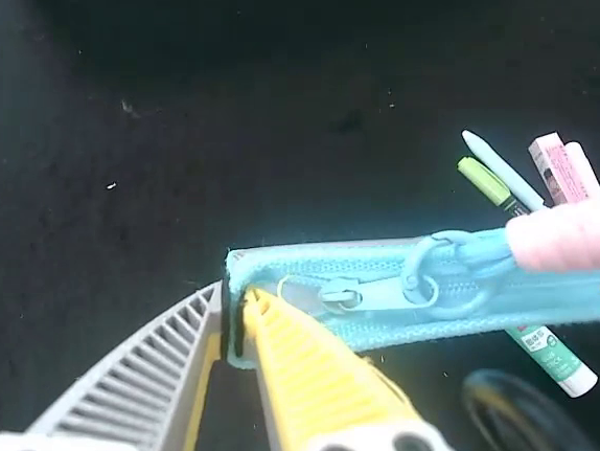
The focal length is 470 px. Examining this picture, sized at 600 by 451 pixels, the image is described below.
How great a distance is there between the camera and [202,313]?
0.12 meters

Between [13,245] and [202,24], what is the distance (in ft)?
0.71

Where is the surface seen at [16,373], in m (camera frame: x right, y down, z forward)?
(-0.194, 0.101, 0.319)

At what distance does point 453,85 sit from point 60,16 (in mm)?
311

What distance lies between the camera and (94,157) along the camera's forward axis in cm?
34.9

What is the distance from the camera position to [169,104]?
353 mm

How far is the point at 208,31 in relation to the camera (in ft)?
1.19

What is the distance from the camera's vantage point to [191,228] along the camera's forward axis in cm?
33.3

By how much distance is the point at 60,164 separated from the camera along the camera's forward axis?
0.35 metres

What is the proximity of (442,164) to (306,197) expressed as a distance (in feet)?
0.31

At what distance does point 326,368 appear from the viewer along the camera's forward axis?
9.3 cm

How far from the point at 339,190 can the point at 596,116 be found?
0.594 ft

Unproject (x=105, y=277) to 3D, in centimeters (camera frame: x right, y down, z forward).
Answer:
(-13.7, 3.7, 33.0)

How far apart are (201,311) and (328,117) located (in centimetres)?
24.8

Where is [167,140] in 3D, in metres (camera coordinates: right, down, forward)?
(-0.098, -0.063, 0.348)

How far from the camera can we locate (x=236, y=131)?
13.62 inches

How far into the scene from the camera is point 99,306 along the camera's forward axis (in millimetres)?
326

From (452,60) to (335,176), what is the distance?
12.0 cm
